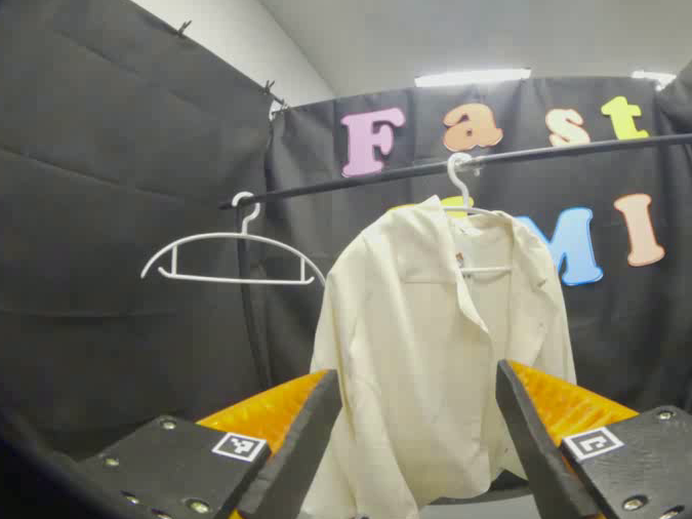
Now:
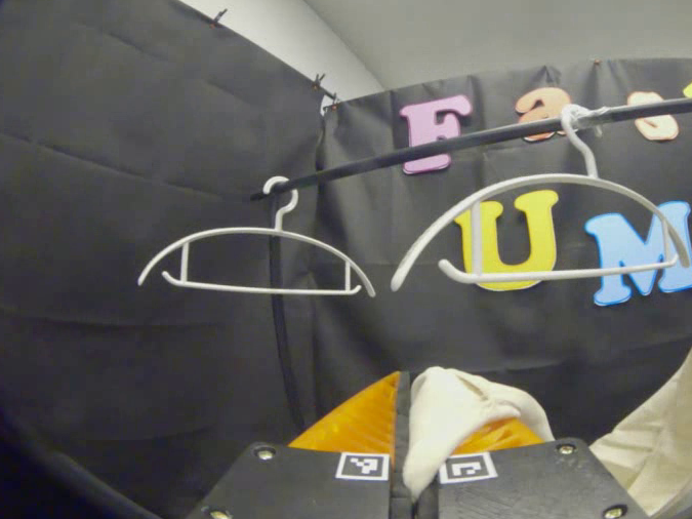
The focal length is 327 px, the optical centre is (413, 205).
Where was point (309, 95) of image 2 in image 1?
[259, 102]
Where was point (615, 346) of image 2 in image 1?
hidden
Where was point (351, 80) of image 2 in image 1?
[301, 84]
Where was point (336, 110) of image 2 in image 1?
[284, 115]
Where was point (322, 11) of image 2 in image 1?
[276, 13]
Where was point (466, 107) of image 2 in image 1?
[400, 119]
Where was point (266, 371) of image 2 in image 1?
[228, 354]
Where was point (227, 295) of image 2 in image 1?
[199, 284]
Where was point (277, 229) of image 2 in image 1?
[243, 233]
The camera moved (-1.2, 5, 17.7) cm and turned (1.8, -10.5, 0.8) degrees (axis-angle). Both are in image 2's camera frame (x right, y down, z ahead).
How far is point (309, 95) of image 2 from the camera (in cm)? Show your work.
Same point in image 1: (259, 102)
Lens distortion: too large to triangulate
Depth ≈ 139.2 cm
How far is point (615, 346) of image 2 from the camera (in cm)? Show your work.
Same point in image 1: hidden, so can't triangulate
Depth ≈ 68.8 cm
